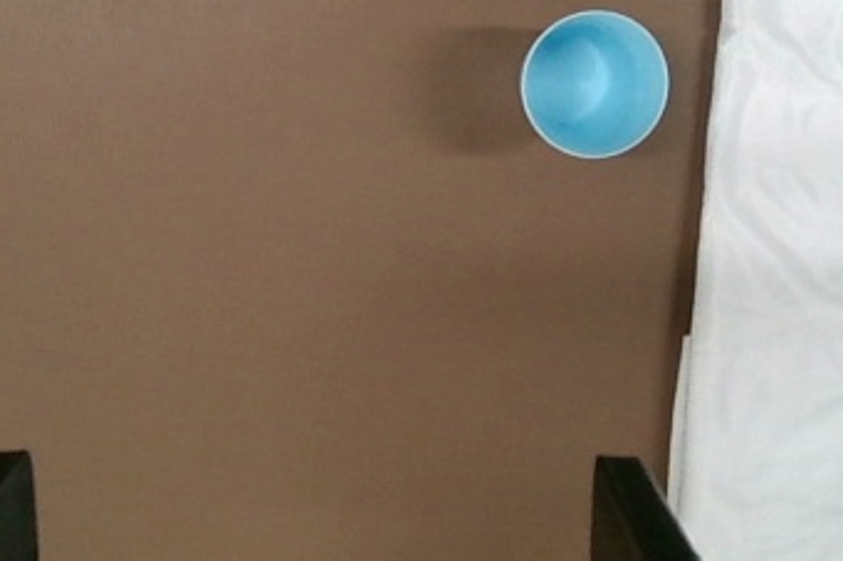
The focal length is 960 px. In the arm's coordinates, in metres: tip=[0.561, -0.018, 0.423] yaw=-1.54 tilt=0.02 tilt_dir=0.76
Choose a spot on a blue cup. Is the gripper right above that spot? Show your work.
Blue cup: at (594, 77)
Spot straight below the gripper: (366, 205)
Gap right in the image ≈ 0.138 m
Gap up in the image ≈ 0.076 m
Image right, in the arm's axes = (cos(yaw), sin(yaw)) = (cos(-1.54), sin(-1.54)) = (0.031, -1.000)
Image up, in the arm's axes = (-sin(yaw), cos(yaw)) = (1.000, 0.031)
Move = gap right · image right + gap up · image up = 0.138 · (0.031, -1.000) + 0.076 · (1.000, 0.031) = (0.080, -0.136) m
Goal = tip + move = (0.561, -0.018) + (0.080, -0.136) = (0.641, -0.154) m
Length of the move = √(0.080² + (-0.136)²) = 0.158 m
Lined up (within 0.02 m)? 0.158 ≥ 0.02, so no
